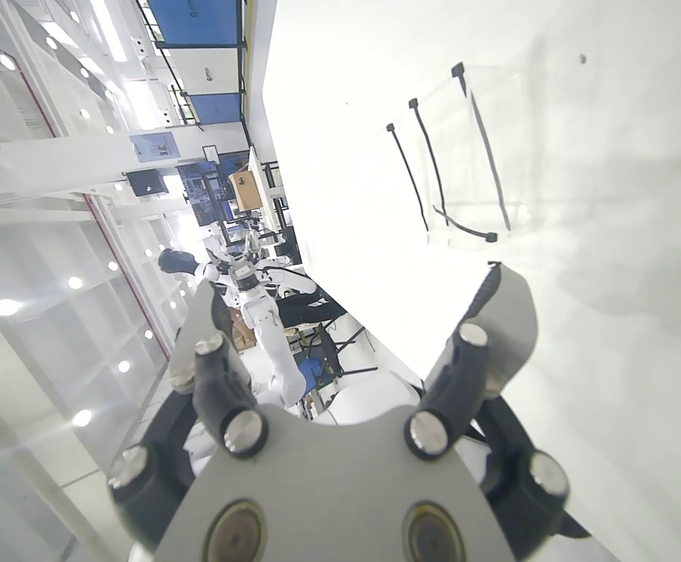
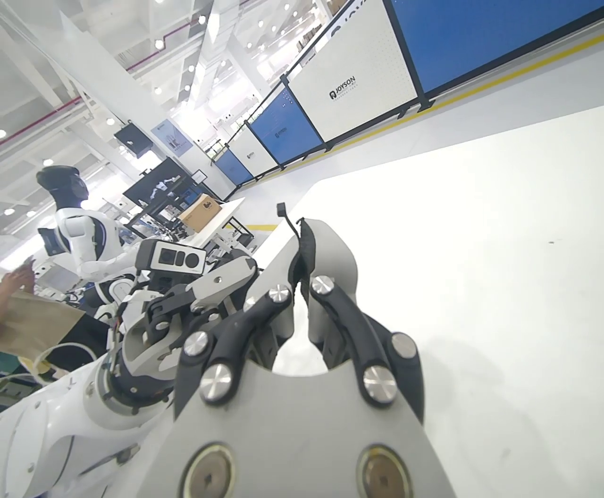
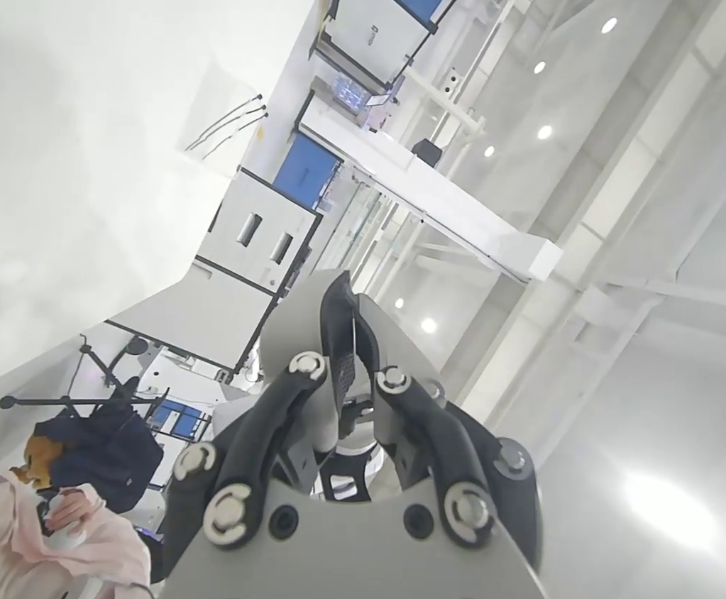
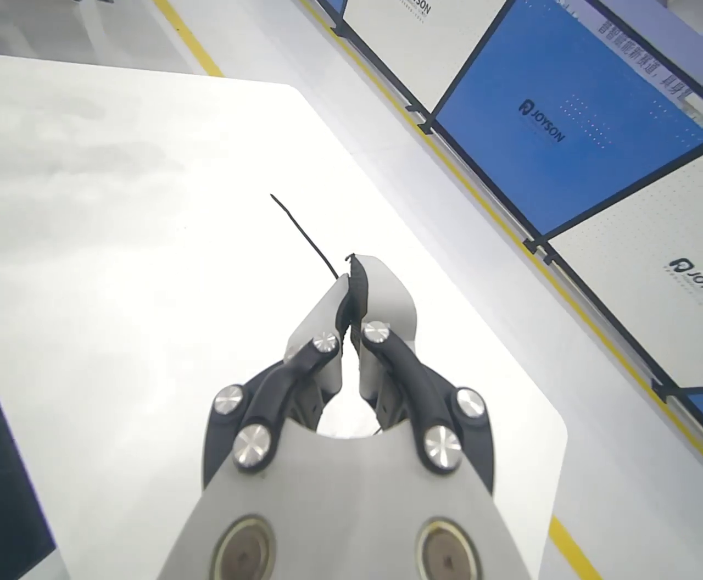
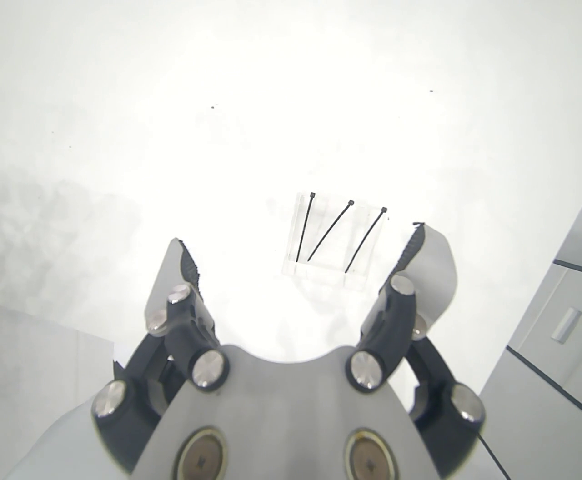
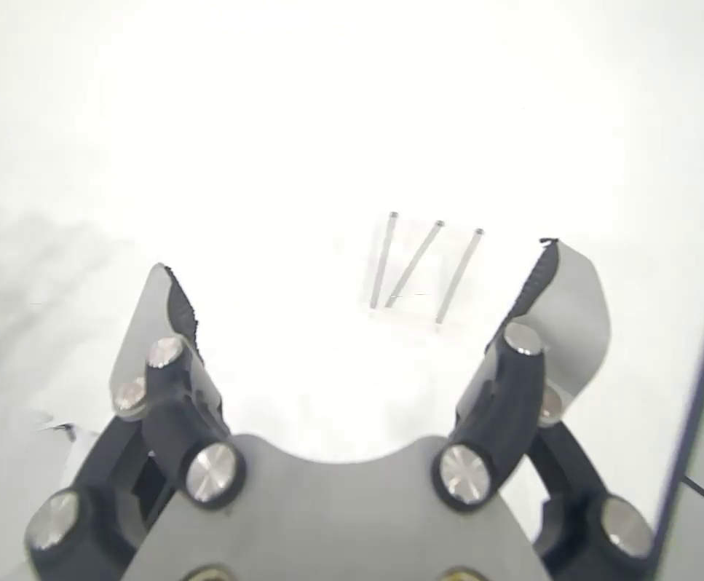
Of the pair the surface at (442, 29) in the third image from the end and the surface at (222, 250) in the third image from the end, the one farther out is the surface at (442, 29) in the third image from the end.
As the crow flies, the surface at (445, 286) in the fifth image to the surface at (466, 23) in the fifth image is 0.27 metres.
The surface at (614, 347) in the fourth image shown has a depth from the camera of 1.70 metres.
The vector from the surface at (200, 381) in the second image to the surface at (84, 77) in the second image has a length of 4.26 metres.
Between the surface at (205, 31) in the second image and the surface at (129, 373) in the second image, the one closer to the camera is the surface at (129, 373) in the second image.
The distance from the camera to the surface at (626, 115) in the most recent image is 0.27 metres.
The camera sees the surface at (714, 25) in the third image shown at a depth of 2.58 metres.
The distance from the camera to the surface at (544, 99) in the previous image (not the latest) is 0.21 metres.
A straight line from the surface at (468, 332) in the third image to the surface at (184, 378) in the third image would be 2.90 metres long.
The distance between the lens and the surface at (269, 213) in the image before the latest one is 0.26 metres.
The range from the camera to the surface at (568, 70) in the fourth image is 1.40 metres.
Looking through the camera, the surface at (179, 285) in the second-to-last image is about 0.09 metres away.
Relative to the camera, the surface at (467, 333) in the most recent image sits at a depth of 0.31 metres.
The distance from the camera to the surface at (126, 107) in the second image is 2.86 metres.
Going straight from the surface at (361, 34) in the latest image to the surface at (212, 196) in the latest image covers 0.22 metres.
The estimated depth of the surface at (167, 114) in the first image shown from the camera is 3.67 metres.
